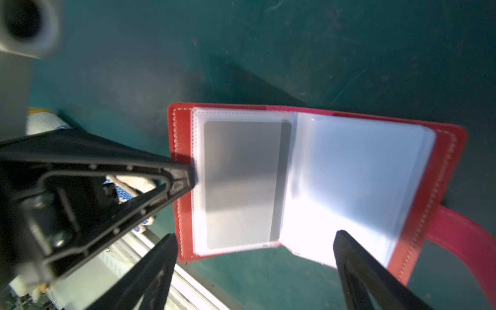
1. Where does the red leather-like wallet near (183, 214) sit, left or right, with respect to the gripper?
Going by the photo, left.
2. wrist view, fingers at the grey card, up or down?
Up, in its own frame.
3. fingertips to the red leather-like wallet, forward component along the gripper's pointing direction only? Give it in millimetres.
Around 18 millimeters to go.
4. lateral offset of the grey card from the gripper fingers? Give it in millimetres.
8 millimeters left to line up with the grey card.
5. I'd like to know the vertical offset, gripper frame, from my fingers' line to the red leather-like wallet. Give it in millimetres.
Moving 5 millimeters up aligns it.
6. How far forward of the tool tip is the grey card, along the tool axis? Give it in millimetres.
The grey card: 27 millimeters.
